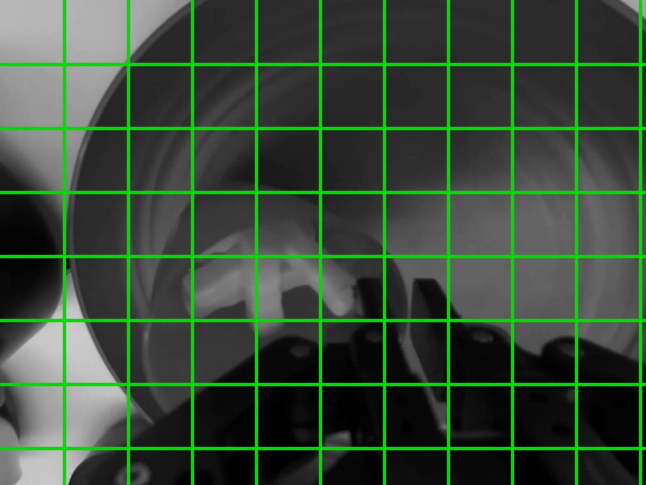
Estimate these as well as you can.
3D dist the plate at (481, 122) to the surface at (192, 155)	0.113 metres
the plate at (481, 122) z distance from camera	0.199 metres
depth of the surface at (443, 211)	0.218 metres
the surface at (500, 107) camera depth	0.195 metres
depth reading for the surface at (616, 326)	0.231 metres
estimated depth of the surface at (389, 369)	0.108 metres
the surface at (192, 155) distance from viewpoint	0.213 metres
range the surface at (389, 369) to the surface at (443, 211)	0.122 metres
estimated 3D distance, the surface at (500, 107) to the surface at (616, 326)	0.110 metres
